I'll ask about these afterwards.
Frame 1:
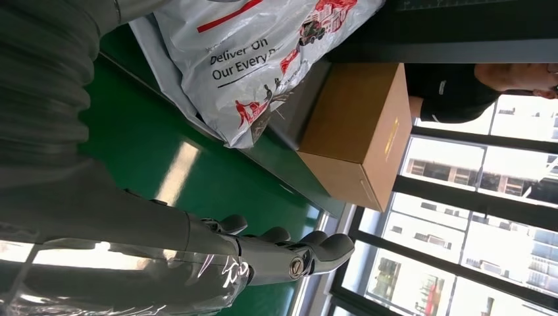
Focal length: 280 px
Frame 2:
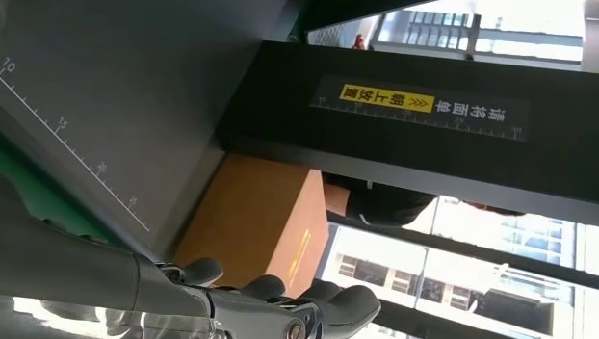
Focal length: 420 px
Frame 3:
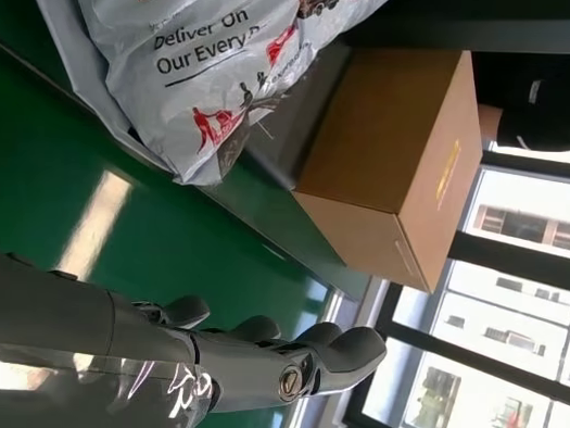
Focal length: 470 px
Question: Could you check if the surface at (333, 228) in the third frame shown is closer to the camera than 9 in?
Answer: nope

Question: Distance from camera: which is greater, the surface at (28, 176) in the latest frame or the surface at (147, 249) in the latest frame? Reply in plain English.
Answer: Looks like the surface at (147, 249) in the latest frame.

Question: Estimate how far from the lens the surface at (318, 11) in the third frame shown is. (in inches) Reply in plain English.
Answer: The camera is 11.0 in from the surface at (318, 11) in the third frame shown.

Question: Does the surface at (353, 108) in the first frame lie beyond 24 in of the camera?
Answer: nope

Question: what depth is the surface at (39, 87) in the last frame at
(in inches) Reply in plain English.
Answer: Maybe 10.4 in.

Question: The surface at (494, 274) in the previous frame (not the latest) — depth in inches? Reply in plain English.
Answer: 111.3 in.

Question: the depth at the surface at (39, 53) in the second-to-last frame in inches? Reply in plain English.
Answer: I'd say 9.4 in.

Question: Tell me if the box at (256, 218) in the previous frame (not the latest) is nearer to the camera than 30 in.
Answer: yep

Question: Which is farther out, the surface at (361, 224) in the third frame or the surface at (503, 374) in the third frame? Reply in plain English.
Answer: The surface at (503, 374) in the third frame sits farther back.

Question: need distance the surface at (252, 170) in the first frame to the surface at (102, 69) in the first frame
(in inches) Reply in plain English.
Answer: About 9.4 in, straight-line.

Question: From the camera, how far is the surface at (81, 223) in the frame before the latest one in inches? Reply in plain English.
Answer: Looks like 13.2 in.

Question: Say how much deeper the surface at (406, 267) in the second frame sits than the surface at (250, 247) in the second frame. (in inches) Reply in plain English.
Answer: Around 99.9 in, I think.

